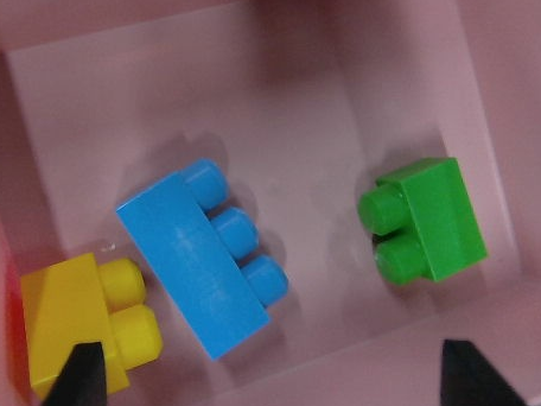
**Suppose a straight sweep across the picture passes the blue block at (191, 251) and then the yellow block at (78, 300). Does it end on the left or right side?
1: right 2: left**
2

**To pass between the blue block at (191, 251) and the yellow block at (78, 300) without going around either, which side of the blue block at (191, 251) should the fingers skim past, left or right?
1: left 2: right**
1

